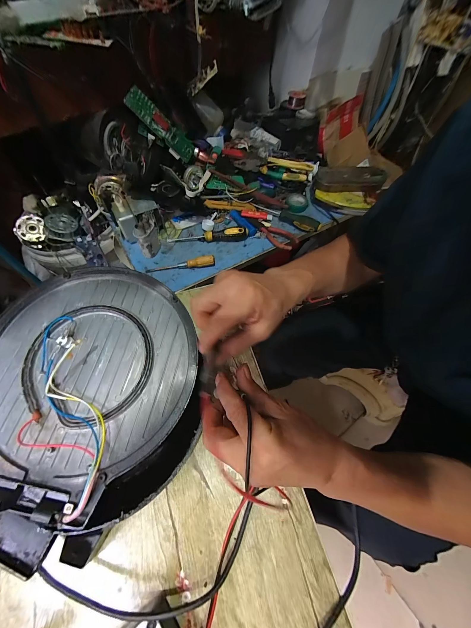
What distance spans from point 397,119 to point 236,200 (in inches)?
33.08

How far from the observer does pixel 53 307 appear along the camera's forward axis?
381 millimetres

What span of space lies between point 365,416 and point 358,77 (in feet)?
4.000

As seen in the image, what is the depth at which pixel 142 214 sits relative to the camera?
537 millimetres

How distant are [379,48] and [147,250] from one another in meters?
1.052

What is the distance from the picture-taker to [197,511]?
13.32 inches

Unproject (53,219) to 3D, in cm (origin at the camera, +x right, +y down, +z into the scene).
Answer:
(-51.7, -26.9, 67.8)

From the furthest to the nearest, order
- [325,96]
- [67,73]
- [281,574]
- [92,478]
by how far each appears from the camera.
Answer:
[325,96] → [67,73] → [281,574] → [92,478]

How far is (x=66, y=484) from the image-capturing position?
28.8cm

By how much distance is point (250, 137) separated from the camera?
30.84 inches

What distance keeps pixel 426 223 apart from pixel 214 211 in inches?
19.70

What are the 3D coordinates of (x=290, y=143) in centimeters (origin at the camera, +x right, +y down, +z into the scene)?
(17.9, -55.2, 77.1)

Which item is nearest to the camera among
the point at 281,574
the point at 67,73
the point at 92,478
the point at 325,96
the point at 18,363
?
the point at 92,478

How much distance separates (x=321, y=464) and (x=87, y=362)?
32.9 centimetres

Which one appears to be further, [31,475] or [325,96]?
[325,96]

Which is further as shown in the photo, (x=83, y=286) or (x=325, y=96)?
(x=325, y=96)

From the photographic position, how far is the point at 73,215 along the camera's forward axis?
0.744 metres

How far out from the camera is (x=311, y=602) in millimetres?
301

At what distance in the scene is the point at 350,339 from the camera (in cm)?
43.4

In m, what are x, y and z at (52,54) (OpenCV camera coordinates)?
(-0.365, -0.518, 0.476)

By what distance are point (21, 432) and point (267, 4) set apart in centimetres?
109.3

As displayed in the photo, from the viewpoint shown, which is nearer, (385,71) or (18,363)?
(18,363)

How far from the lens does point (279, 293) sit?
274mm
